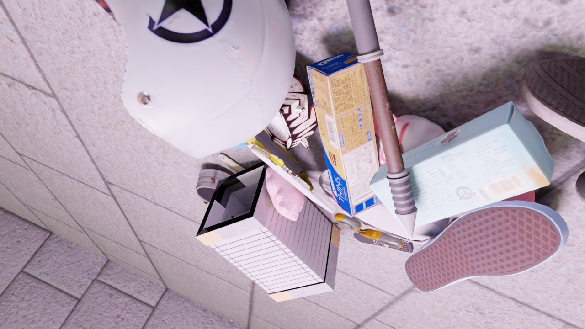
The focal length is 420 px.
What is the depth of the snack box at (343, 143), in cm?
53.9
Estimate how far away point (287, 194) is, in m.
0.707
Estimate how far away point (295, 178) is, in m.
0.642
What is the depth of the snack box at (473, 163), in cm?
45.4
